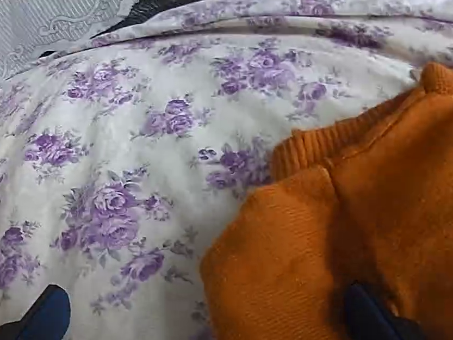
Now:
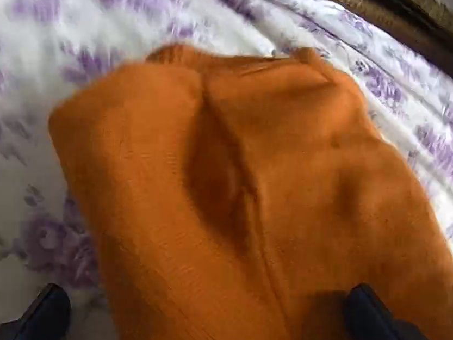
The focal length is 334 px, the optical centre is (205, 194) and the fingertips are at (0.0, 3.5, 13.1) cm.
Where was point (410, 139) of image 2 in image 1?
out of view
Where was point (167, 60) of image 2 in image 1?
[292, 162]
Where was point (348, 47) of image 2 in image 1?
out of view
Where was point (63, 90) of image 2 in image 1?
[214, 200]
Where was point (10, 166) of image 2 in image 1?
[174, 287]
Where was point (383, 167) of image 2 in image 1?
out of view
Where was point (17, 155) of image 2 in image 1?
[180, 276]
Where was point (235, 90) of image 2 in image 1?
[366, 169]
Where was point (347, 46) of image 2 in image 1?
out of view
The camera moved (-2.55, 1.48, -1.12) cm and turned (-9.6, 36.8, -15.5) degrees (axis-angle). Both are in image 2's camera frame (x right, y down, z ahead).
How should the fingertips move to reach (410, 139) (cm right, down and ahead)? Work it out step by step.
In image 1: out of view, so can't triangulate
Depth by eye ~ 25.6 cm
Right of the camera ~ 18.4 cm
Down from the camera ~ -4.9 cm
From the fingertips = (right, down, depth) - fingertips = (18.4, -4.9, 25.6) - (0.0, 3.5, 13.1) = (18.4, -8.4, 12.5) cm
Between the fingers? no
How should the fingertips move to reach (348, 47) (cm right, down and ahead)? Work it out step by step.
In image 1: out of view, so can't triangulate
Depth by eye ~ 26.8 cm
Right of the camera ~ 13.2 cm
Down from the camera ~ -13.7 cm
From the fingertips = (right, down, depth) - fingertips = (13.2, -13.7, 26.8) - (0.0, 3.5, 13.1) = (13.2, -17.2, 13.7) cm
Between the fingers? no
